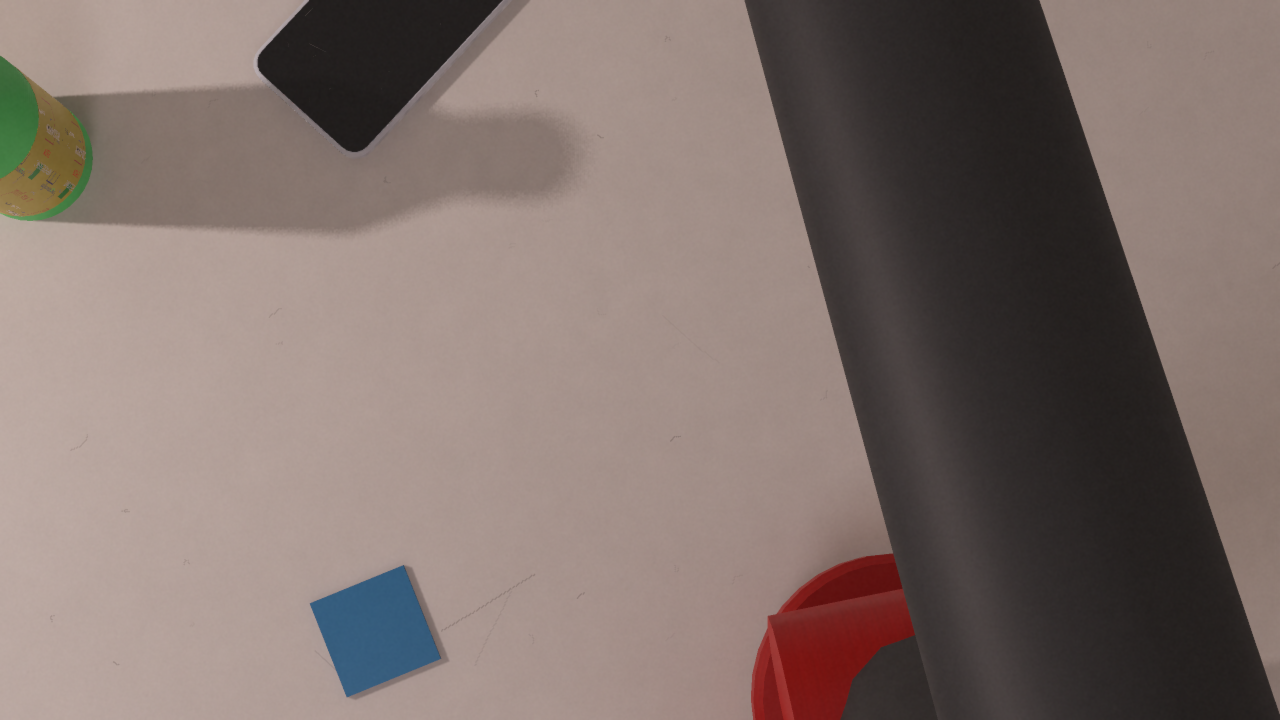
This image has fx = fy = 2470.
- the tile at 375,631 depth from viewpoint: 111.8 cm
- range pixel 1279,243 to the tile at 375,631: 45.1 cm
- distance from camera to pixel 1279,243: 113.6 cm
